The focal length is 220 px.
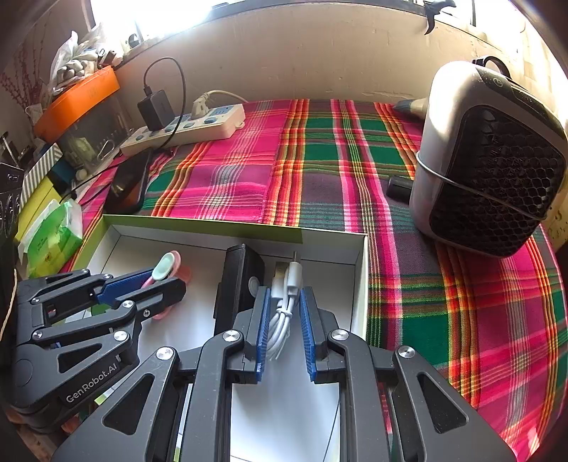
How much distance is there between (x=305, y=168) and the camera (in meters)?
0.21

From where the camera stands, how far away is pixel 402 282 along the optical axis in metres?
0.13

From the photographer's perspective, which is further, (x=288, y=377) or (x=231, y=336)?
(x=288, y=377)

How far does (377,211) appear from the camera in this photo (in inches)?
6.53

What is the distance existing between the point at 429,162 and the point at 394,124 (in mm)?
207

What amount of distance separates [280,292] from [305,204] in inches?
3.47

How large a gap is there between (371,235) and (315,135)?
159 mm

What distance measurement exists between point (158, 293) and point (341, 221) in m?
0.14

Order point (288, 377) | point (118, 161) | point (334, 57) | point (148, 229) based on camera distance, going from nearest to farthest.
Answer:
point (288, 377) < point (148, 229) < point (334, 57) < point (118, 161)

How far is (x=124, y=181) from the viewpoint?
9.78 inches

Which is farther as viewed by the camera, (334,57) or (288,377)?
(334,57)

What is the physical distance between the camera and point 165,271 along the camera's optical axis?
13.3cm

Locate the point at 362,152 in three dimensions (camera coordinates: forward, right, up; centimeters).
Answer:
(22.0, 8.9, 9.6)

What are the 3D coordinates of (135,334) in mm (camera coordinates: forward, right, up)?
(83, -74, -48)

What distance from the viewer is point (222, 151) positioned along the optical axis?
25.7 centimetres

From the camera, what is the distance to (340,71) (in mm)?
301

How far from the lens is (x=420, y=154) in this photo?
11.4 cm

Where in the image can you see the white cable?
(286, 302)
